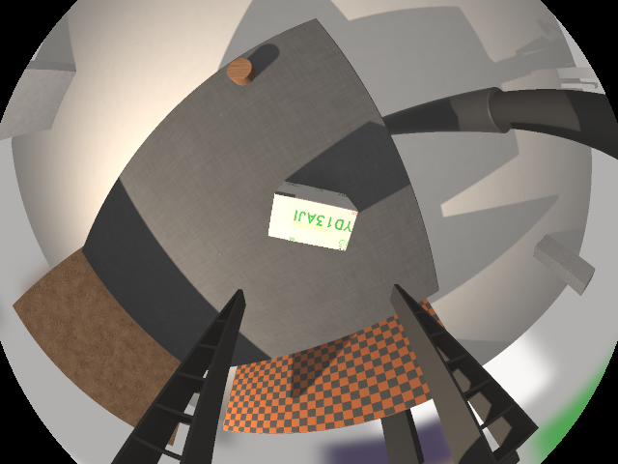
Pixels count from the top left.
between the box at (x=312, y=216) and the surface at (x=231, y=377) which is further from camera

the surface at (x=231, y=377)

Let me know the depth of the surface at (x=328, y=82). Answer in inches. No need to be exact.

9 inches

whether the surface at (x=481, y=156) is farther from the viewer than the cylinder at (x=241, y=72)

yes

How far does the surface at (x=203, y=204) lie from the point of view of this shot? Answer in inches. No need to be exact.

12 inches

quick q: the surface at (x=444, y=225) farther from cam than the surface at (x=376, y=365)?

yes

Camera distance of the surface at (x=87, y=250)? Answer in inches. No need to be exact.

13 inches

